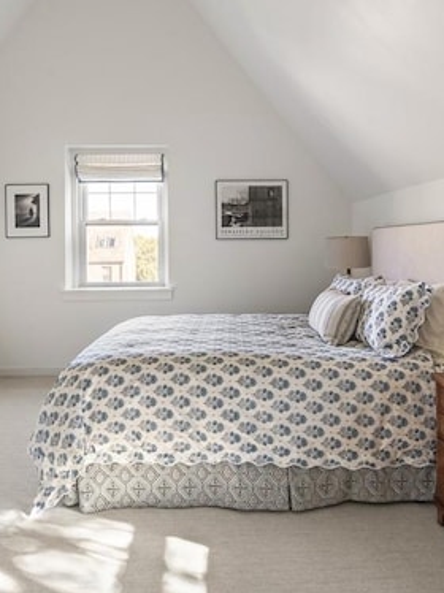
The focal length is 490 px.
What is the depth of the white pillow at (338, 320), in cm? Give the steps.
Edge pixels: (340, 291), (326, 343)
Actual span ≈ 29.5 cm
Apparent span = √((340 − 326)² + (343 − 291)²) = 54 px
Depth = focal length × actual span ÷ apparent span = 490 × 29.5 ÷ 54 = 267.7 cm
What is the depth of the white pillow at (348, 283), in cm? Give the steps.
Edge pixels: (331, 280), (362, 288)
Actual span ≈ 21.4 cm
Apparent span = √((362 − 331)² + (288 − 280)²) = 32 px
Depth = focal length × actual span ÷ apparent span = 490 × 21.4 ÷ 32 = 327.7 cm
